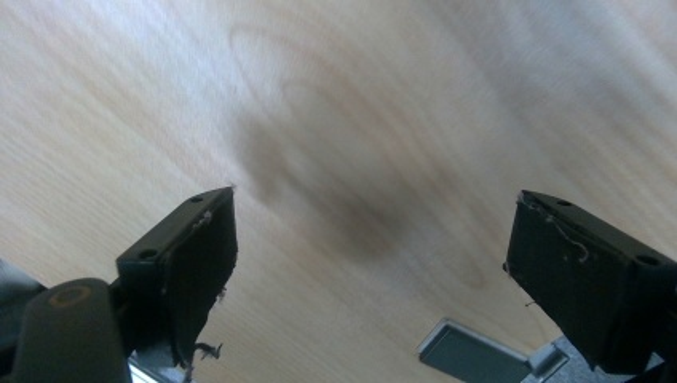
What depth does the camera see pixel [296, 243] at? -> 128 mm.
how far away is pixel [561, 150] from the camera in this shot -> 114 mm.
Compute the depth of pixel [248, 363] in camera coordinates. -> 151 mm.
Is pixel [150, 181] less than 150 mm from the camera? -> Yes.
Need depth of pixel [369, 355] from the camera. -> 148 mm.
Say the depth of pixel [186, 23]. -> 101 mm.
please estimate depth for pixel [530, 168] -> 117 mm.
